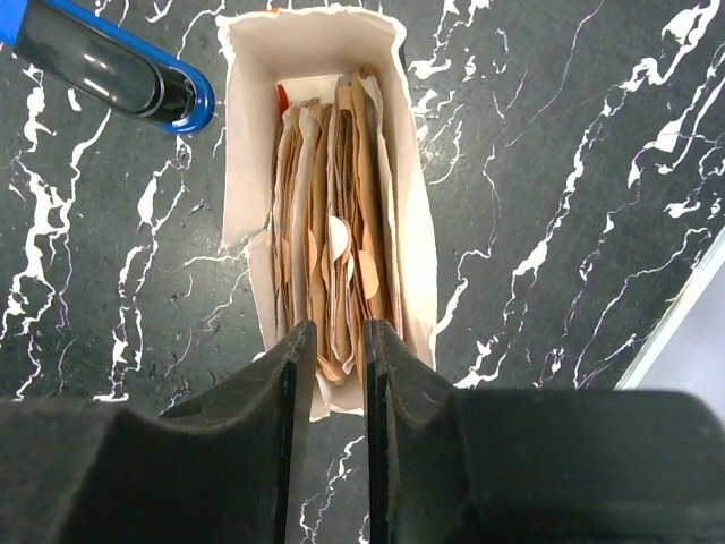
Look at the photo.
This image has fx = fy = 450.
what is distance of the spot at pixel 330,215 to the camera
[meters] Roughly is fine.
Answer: 0.16 m
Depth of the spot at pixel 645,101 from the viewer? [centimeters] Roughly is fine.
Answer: 27 cm
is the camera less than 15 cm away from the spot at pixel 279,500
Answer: Yes
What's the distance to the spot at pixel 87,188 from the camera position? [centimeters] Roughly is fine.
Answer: 25 cm
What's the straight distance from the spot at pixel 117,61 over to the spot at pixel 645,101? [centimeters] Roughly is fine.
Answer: 29 cm
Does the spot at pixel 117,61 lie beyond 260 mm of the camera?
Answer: No
